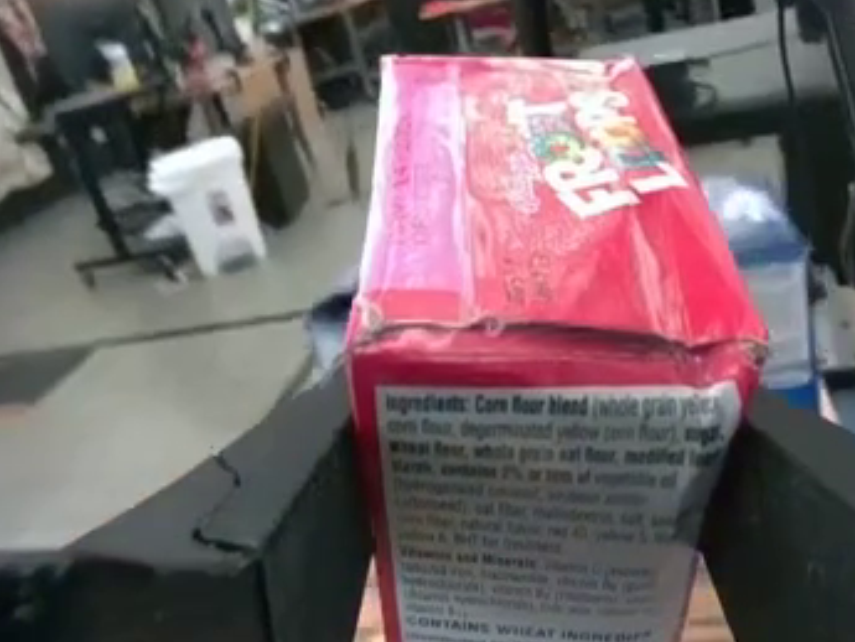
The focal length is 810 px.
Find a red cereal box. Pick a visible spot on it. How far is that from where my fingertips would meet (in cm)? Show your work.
Where the fingertips would meet: pixel (532, 389), depth ≈ 11.0 cm
Red cereal box: pixel (558, 330), depth ≈ 8.3 cm
Forward = object depth - fingertip depth = 8.3 - 11.0 = -2.7 cm
Right of the fingertips ≈ 0.0 cm
Down from the fingertips ≈ -1.1 cm
Total distance = sqrt(forward^2 + right^2 + down^2) = sqrt((-2.7)^2 + 0.0^2 + (-1.1)^2) = 2.9 cm
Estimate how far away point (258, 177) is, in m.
4.509
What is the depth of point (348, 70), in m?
5.645
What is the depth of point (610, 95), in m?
0.116
